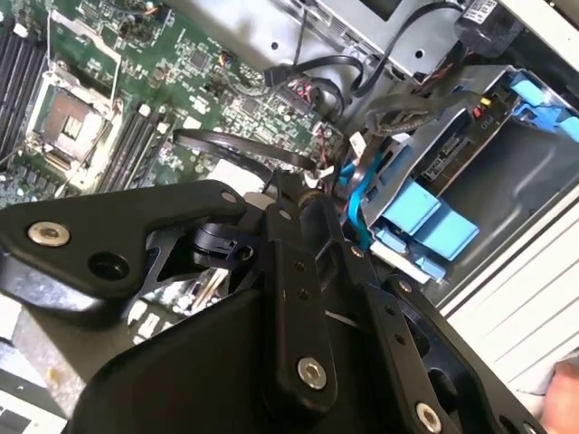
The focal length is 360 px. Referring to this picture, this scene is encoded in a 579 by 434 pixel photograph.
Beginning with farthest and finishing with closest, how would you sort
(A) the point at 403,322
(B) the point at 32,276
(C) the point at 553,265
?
(C) the point at 553,265
(A) the point at 403,322
(B) the point at 32,276

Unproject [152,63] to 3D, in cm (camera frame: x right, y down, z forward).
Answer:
(-12.0, -13.4, 31.3)

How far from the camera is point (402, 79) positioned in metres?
0.29

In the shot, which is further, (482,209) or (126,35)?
(126,35)

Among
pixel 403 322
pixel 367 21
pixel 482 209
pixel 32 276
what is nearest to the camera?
pixel 32 276

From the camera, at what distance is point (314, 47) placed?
12.05 inches

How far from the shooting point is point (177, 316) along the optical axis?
0.42 meters

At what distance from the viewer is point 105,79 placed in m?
0.32

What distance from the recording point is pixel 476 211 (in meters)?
0.25

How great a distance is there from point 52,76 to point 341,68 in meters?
0.26

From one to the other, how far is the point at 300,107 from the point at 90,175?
21.9cm

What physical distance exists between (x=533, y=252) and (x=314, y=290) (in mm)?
392

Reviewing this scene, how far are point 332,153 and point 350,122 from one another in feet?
0.11

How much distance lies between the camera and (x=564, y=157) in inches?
8.17

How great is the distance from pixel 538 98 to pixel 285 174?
0.13 meters

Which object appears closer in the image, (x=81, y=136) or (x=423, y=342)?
(x=423, y=342)

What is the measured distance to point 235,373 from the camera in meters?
0.07

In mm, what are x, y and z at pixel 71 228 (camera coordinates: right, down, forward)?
(-43, 2, 70)

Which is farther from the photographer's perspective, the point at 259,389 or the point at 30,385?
the point at 30,385

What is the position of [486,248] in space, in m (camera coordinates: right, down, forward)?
(0.122, 0.020, 0.219)

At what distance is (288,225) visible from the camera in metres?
0.11

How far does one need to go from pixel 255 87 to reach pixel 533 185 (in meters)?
0.23

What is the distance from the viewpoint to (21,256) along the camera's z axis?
0.199 ft
